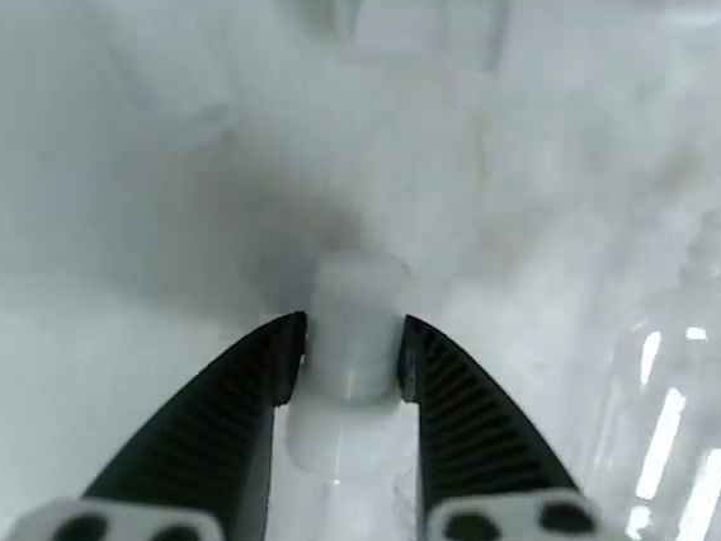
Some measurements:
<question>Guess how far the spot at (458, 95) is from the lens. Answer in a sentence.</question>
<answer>The depth is 117mm.</answer>
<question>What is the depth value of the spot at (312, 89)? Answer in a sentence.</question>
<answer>The spot at (312, 89) sits about 116mm away.</answer>
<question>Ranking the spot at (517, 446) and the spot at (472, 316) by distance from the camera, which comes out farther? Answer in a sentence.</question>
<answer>The spot at (472, 316) is further away.</answer>
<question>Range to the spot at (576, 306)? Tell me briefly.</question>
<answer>About 133mm from the camera.</answer>
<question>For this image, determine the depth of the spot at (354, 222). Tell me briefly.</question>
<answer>Close to 128mm.</answer>
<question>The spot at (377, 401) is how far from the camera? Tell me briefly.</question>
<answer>Somewhere near 130mm.</answer>
